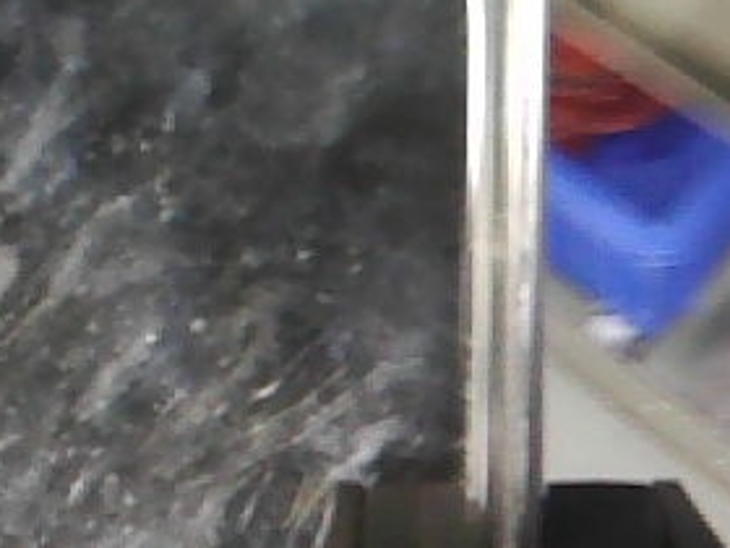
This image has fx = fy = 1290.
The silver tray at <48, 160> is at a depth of 15.7 cm.
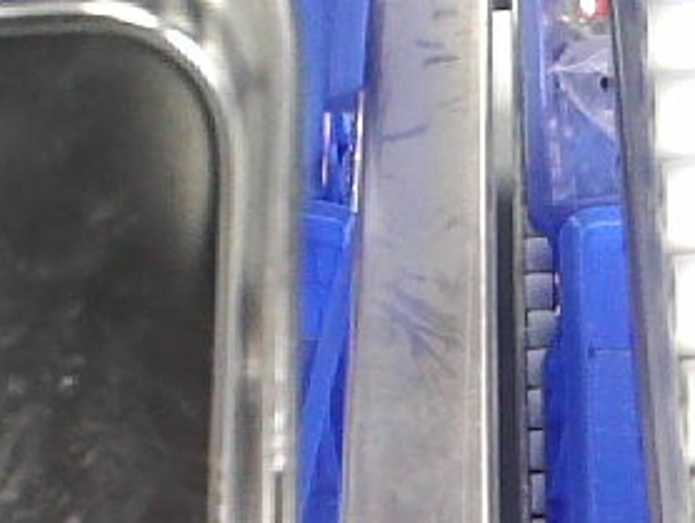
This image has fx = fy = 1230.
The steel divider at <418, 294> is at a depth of 31.6 cm.
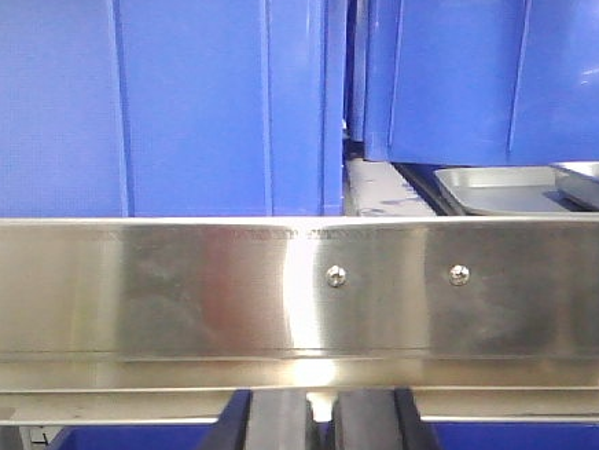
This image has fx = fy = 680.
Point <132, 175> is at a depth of 33.0 cm.
